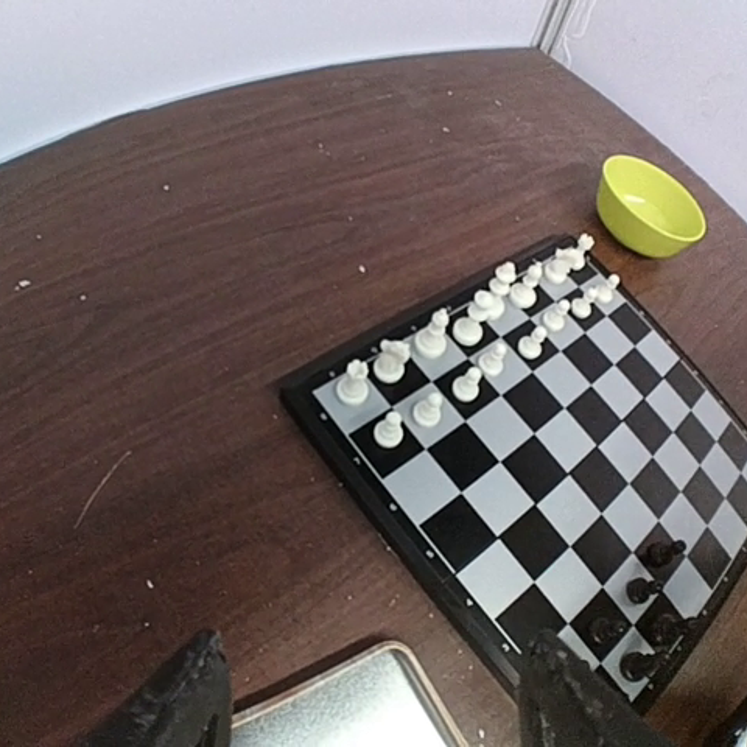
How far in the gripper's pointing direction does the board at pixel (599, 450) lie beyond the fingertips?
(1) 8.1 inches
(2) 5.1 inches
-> (1) 8.1 inches
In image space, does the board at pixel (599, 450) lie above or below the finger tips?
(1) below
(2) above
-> (2) above
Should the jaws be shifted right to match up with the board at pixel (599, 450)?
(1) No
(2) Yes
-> (2) Yes
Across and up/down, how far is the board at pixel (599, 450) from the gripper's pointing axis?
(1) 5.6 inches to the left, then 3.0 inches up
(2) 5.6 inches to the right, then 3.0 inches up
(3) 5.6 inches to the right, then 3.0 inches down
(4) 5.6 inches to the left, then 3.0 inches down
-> (3) 5.6 inches to the right, then 3.0 inches down
